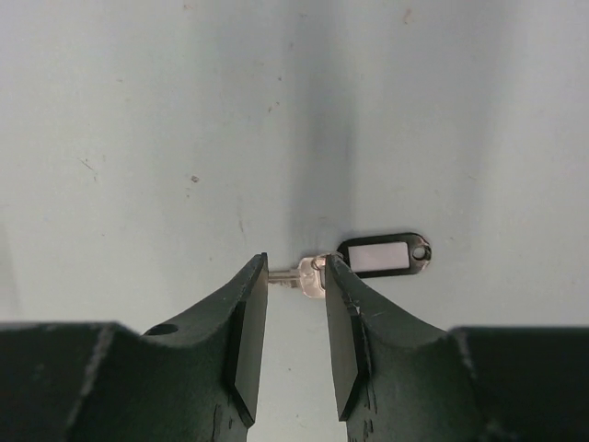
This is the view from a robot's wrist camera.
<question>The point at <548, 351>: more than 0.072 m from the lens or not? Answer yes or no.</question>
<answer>No.</answer>
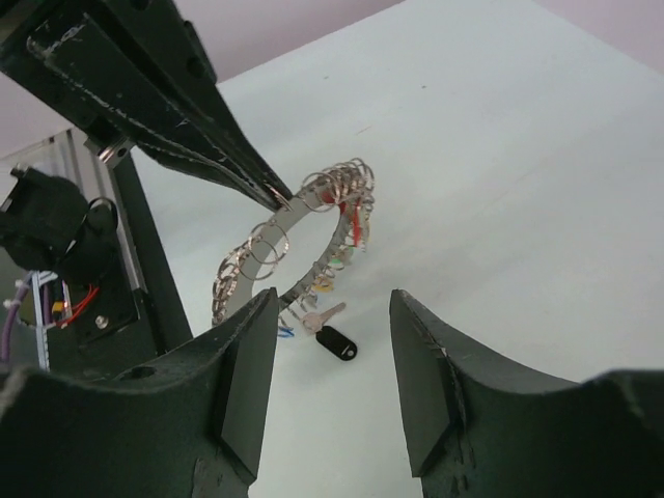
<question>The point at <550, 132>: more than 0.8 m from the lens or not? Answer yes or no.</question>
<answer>No.</answer>
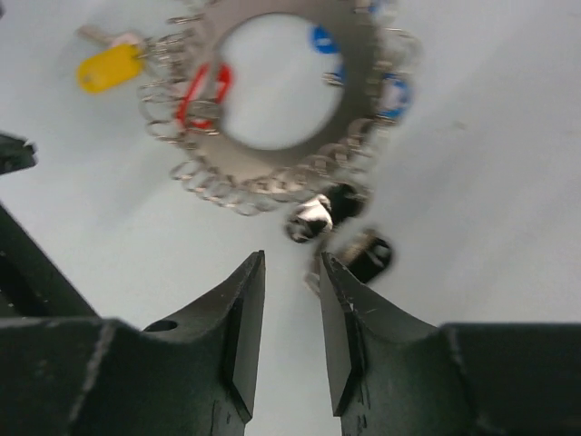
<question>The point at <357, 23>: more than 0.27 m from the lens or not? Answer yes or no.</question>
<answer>No.</answer>
